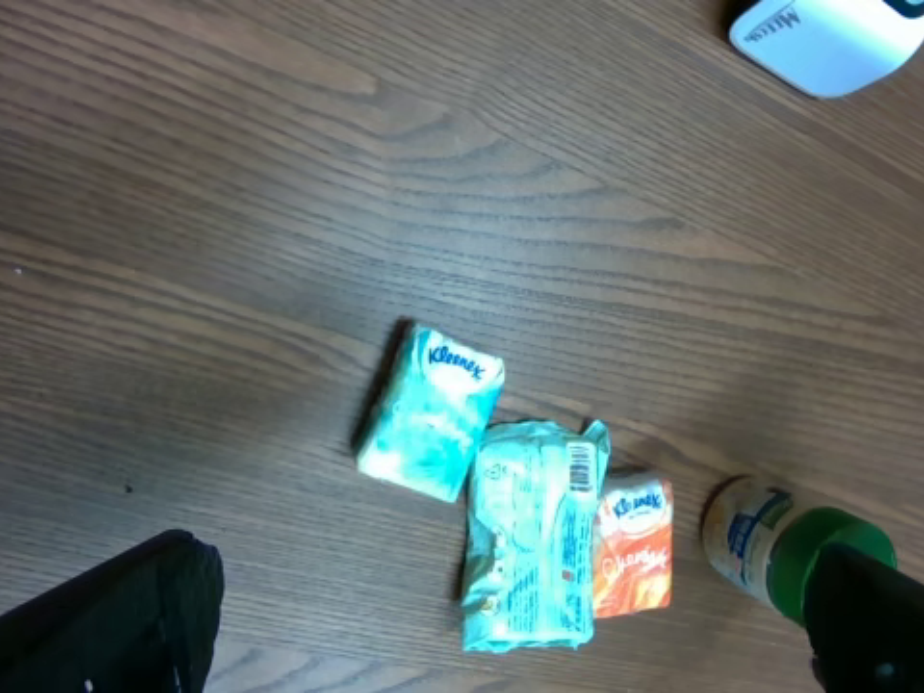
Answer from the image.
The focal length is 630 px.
<question>How far does the arm still need to advance before the fingertips are even with the bottle at (767, 532) (centimetres)?</question>
<answer>18.3</answer>
<question>How much lateral travel brings the tool tip in line with the white scanner (centimetres)? Use signs: + is left.</question>
<answer>-17.5</answer>
<question>Is the bottle at (767, 532) to the gripper's left or to its right?</question>
<answer>right</answer>
<question>fingertips to the green cap, forward component along the gripper's pointing direction only (centimetres)?</question>
<answer>16.8</answer>
<question>How far should the hand move laterally to line up with the green cap (centimetres)? Positive means left.</question>
<answer>-16.0</answer>
